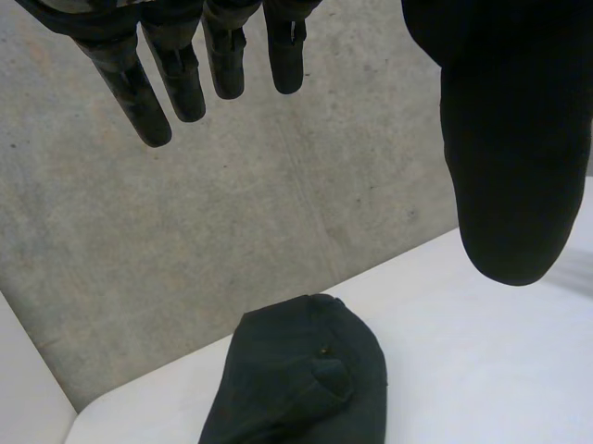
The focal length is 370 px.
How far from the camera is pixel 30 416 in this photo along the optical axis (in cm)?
55.4

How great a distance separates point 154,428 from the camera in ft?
1.800

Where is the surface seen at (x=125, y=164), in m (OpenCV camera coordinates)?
(-0.303, -0.108, 0.638)

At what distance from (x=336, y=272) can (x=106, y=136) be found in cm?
51.3

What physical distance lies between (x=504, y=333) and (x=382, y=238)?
361 mm

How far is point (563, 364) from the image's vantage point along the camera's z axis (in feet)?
1.287

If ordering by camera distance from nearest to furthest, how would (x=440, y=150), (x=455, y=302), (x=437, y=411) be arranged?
(x=437, y=411)
(x=455, y=302)
(x=440, y=150)

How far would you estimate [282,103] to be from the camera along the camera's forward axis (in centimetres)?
69.6

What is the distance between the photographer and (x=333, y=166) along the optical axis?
744 millimetres

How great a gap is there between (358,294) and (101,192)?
50.7cm

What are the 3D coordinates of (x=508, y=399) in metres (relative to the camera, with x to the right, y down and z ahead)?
(0.222, 0.184, 0.379)

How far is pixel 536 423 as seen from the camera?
1.130 ft

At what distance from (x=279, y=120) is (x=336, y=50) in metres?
0.180

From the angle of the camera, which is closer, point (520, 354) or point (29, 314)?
point (520, 354)

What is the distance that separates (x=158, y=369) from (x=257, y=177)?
421mm

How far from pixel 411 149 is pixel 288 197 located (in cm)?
29.2

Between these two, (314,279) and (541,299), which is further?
(314,279)

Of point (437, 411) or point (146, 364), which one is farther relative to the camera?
point (146, 364)

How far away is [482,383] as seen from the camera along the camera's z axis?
16.09 inches

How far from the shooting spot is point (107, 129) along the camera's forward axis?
2.039 feet

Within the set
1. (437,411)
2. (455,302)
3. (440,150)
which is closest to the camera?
(437,411)

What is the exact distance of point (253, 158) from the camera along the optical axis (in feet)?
2.292

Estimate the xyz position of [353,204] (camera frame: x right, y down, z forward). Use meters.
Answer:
(0.119, -0.043, 0.771)
